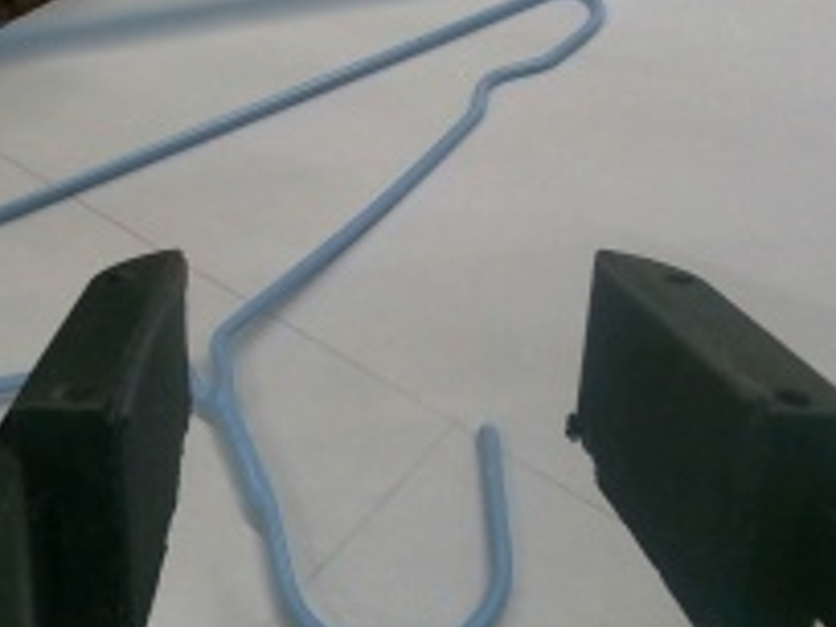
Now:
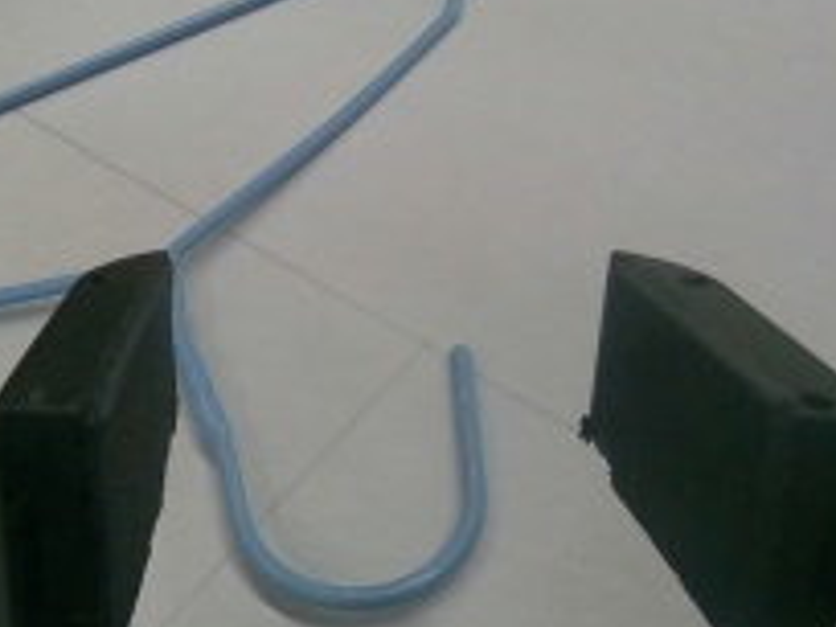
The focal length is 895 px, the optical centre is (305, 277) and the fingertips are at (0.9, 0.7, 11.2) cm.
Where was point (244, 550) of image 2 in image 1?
[288, 611]
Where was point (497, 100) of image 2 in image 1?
[521, 192]
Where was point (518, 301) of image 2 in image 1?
[542, 383]
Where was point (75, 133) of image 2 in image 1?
[129, 219]
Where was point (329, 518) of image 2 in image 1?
[367, 584]
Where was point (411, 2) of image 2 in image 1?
[440, 98]
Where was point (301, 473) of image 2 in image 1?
[340, 542]
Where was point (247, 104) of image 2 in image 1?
[289, 194]
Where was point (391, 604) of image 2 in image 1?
out of view
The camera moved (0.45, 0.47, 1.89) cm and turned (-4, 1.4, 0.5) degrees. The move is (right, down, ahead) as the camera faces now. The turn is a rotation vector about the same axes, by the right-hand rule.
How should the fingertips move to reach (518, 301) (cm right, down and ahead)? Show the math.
Same point in image 1: (542, 383)
Lens distortion: small
Without the rotation = (542, 383) rotated by (4, -1.4, -0.5) degrees = (518, 318)
Disparity in y = 318 - 301 = 17 px
Pixels from centre = 318 - 277 = 41 px
Depth = (focal length * move down - pixels from centre * move ahead) / disparity = (895 * 0.47 - 41 * 1.89) / 17 = (420.65 - 77.49) / 17 = 343.16 / 17 = 20.2 cm
Right of the camera = (x - centre x) * depth / focal length = (518 - 305) * 20.2 / 895 = 4.8 cm
Down from the camera = (y - centre y) * depth / focal length = (301 - 277) * 20.2 / 895 = 0.5 cm
From the fingertips = (right, down, depth) - fingertips = (4.8, 0.5, 20.2) - (0.9, 0.7, 11.2) = (3.9, -0.2, 9.0) cm
Would the fingertips close on that exact spot? no
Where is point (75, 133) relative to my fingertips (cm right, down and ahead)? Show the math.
Same point in image 1: (129, 219)
Lens distortion: small
Without the rotation = (129, 219) rotated by (4, -1.4, -0.5) degrees = (104, 157)
Disparity in x = 104 - 75 = 29 px
Pixels from centre = 104 - 305 = -201 px
Depth = (focal length * move right - pixels from centre * move ahead) / disparity = (895 * 0.45 - (-201) * 1.89) / 29 = (402.75 - (-379.89)) / 29 = 782.64 / 29 = 27.0 cm
Right of the camera = (x - centre x) * depth / focal length = (75 - 305) * 27.0 / 895 = -6.9 cm
Down from the camera = (y - centre y) * depth / focal length = (133 - 277) * 27.0 / 895 = -4.3 cm
From the fingertips = (right, down, depth) - fingertips = (-6.9, -4.3, 27.0) - (0.9, 0.7, 11.2) = (-7.8, -5.0, 15.8) cm
Would the fingertips close on that exact spot? no
